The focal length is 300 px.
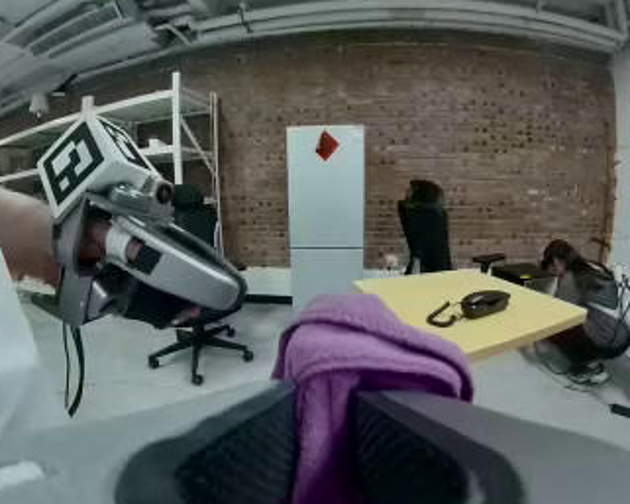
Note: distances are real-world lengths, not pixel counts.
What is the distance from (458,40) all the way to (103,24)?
9.742ft

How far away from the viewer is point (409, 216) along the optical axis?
1.792 m

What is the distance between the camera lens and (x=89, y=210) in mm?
187

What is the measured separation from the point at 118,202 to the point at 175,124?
208.7cm

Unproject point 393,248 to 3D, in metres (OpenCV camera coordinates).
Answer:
(0.679, -0.033, 2.521)

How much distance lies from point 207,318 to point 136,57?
2.651 metres

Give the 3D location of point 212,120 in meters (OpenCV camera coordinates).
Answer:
(-0.900, -1.149, 2.406)

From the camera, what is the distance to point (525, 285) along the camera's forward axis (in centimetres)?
178.9

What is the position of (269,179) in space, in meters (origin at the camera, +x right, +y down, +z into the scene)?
(-0.396, -0.635, 2.541)

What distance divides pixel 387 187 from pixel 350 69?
3.457 ft

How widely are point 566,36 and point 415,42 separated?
1.336 metres

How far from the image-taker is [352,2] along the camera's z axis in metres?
1.764

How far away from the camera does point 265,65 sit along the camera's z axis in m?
2.331

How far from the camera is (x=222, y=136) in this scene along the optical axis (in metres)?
2.517

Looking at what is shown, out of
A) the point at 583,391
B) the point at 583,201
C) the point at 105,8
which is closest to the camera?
the point at 583,391

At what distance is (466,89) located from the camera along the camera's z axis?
2134mm

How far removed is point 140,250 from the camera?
0.597 ft

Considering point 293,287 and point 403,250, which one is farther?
point 403,250

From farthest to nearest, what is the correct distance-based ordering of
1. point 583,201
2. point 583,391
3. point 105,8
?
point 583,201 → point 105,8 → point 583,391

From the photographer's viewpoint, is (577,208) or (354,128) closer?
(354,128)

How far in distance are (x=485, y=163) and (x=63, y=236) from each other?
2723mm

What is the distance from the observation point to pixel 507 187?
2248 millimetres

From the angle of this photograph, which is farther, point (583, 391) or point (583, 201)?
point (583, 201)
